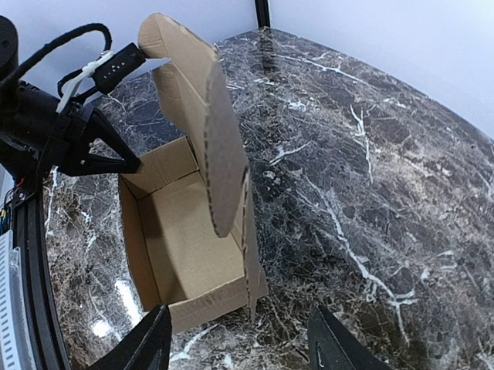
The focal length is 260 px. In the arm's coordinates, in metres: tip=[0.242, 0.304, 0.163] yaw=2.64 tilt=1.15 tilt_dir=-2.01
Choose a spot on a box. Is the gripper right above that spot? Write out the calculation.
Box: pixel (187, 207)
Where the gripper would land: (262, 349)
Offset right in the image ≈ -0.074 m
Offset up in the image ≈ 0.146 m
Image right, in the arm's axes = (cos(yaw), sin(yaw)) = (cos(2.64), sin(2.64)) = (-0.877, 0.481)
Image up, in the arm's axes = (-sin(yaw), cos(yaw)) = (-0.481, -0.877)
Move = offset right × image right + offset up × image up = -0.074 × (-0.877, 0.481) + 0.146 × (-0.481, -0.877) = (-0.005, -0.164) m
New position = tip + move = (0.242, 0.304) + (-0.005, -0.164) = (0.237, 0.140) m
Length of the move = √((-0.005)² + (-0.164)²) = 0.164 m
Lined up (within 0.02 m)? 0.164 ≥ 0.02, so no
